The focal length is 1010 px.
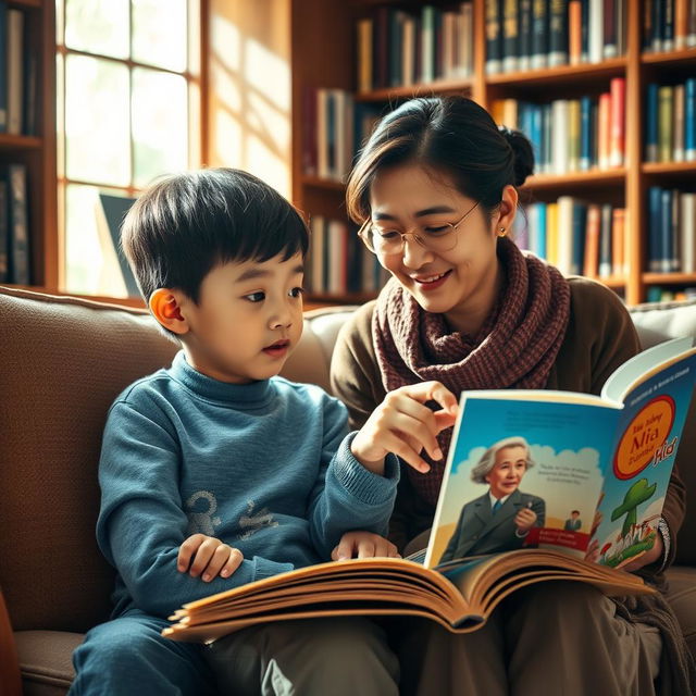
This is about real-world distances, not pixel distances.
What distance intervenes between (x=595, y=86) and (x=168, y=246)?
2.67m

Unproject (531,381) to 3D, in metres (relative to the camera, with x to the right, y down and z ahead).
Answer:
(0.27, 0.05, 1.46)

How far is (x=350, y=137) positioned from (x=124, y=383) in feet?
8.45

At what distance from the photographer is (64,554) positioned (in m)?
1.28

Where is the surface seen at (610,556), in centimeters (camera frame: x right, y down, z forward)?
(30, 24, 114)

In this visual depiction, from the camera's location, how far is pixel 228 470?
4.18ft

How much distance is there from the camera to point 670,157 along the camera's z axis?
3.36 meters

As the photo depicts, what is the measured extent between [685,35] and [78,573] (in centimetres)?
275

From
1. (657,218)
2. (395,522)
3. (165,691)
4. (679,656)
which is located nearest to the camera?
(165,691)

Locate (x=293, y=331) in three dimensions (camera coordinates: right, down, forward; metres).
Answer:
(-0.07, -0.02, 1.33)

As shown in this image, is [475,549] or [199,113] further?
[199,113]

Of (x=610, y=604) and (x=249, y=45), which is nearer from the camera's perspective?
(x=610, y=604)

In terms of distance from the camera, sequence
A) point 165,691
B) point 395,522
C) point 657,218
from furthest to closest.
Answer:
point 657,218
point 395,522
point 165,691

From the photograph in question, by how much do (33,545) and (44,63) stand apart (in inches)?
80.4

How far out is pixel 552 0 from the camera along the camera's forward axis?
3.47 m

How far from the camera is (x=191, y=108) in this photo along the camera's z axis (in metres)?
3.67

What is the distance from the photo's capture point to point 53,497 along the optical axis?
128 cm

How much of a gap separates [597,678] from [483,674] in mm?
119

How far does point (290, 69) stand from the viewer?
3576mm

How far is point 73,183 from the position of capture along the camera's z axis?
10.8 ft

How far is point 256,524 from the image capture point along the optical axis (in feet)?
4.12

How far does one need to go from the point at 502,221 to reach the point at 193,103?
7.90 feet
